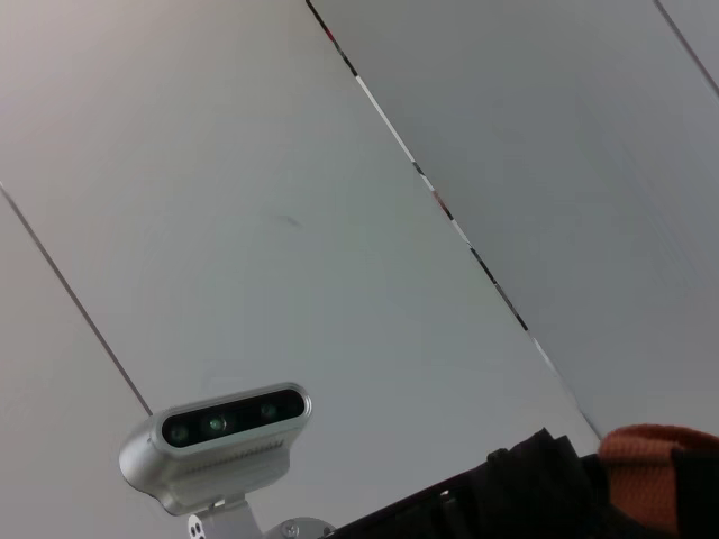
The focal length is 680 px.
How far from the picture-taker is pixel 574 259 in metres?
0.701

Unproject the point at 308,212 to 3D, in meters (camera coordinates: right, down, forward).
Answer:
(-0.067, -0.067, 0.773)

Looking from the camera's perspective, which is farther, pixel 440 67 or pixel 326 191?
pixel 326 191

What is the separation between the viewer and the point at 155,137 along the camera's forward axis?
0.753m

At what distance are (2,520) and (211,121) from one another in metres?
0.462

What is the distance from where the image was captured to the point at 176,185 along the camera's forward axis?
2.461 feet

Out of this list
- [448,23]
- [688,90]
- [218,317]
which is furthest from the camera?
[218,317]

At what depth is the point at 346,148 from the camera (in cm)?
79.2

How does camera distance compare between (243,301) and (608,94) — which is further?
(243,301)

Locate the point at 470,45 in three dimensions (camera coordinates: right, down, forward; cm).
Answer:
(10.0, -21.8, 66.1)

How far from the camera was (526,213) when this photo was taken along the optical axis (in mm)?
712

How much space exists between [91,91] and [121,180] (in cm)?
10.4

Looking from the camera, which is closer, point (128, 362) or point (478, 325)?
point (128, 362)

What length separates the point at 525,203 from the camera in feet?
2.319

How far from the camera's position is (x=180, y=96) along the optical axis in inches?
30.11

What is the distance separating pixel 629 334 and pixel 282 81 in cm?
47.2

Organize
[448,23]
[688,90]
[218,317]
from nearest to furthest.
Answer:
[688,90], [448,23], [218,317]

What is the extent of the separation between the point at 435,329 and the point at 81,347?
0.381m

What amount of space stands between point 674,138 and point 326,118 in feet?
1.254

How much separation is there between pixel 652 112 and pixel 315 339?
405 mm

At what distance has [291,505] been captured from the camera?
726 millimetres

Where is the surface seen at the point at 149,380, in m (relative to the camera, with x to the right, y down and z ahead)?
(-0.227, 0.114, 0.717)

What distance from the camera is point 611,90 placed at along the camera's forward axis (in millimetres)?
583
